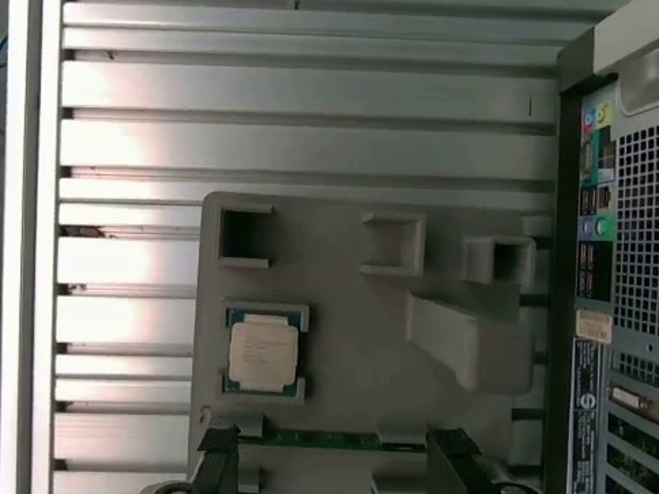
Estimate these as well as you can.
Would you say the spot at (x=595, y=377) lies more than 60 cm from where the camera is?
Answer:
Nope
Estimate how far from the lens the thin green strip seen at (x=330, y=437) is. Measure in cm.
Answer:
35.1 cm
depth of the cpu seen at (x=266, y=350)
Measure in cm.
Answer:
34.1 cm
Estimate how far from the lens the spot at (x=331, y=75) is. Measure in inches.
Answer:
14.3 in
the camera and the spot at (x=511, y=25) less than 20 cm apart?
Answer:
Nope
